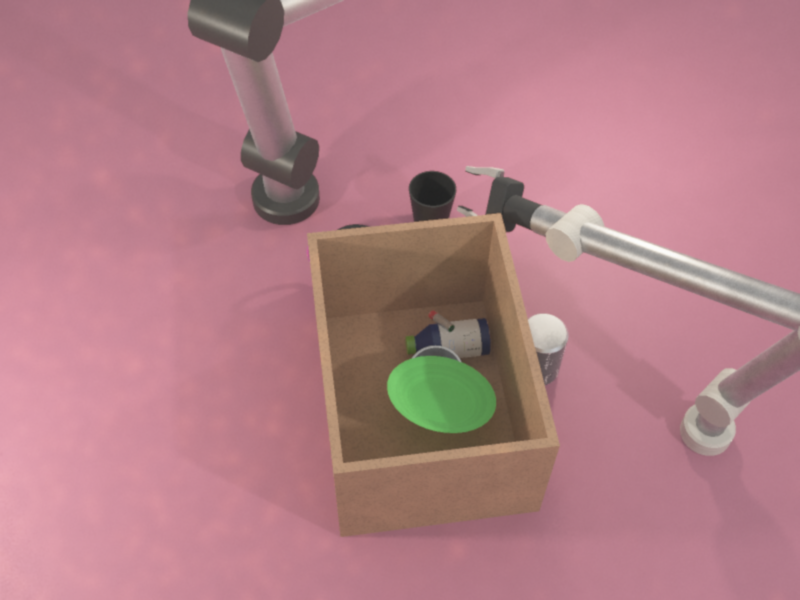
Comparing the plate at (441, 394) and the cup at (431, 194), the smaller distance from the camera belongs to the plate.
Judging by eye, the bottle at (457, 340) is 1.60 m from the camera.
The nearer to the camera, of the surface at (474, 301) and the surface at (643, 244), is the surface at (643, 244).
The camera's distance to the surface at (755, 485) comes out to 1.53 m.
